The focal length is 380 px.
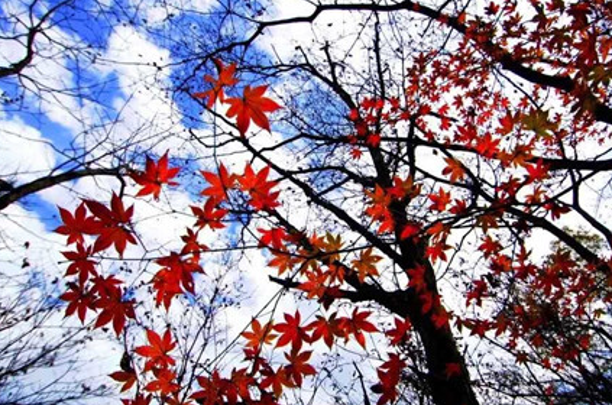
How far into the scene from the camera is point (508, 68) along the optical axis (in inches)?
147

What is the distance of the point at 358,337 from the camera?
218cm

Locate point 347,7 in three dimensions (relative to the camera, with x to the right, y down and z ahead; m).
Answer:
(0.54, -2.28, 4.71)

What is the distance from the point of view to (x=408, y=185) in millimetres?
3138

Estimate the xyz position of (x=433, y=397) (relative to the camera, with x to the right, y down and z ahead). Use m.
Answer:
(1.36, 2.06, 3.73)

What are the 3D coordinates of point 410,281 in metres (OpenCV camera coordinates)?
(1.16, 0.87, 4.02)

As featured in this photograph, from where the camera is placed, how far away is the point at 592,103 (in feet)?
7.99

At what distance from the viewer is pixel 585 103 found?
2464 mm

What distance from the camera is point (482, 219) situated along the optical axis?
220 cm

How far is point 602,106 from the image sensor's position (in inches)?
112

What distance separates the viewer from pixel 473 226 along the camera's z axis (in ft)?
6.95

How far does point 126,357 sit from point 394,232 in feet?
9.24

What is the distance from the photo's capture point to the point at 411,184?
3.22m
